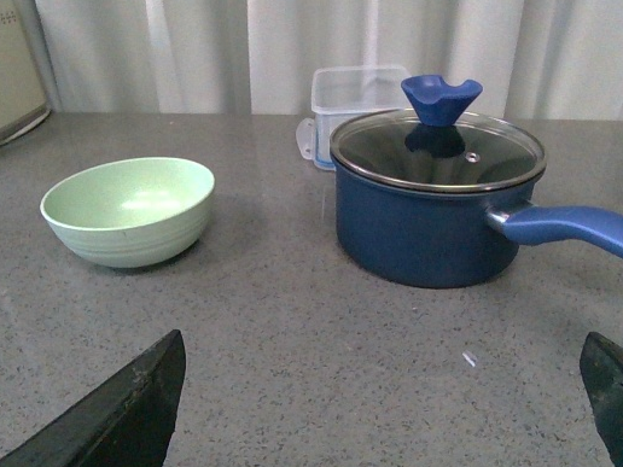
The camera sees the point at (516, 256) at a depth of 0.390 metres.
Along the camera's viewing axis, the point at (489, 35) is 0.648 metres out.
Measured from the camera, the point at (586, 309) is 0.333 metres away.
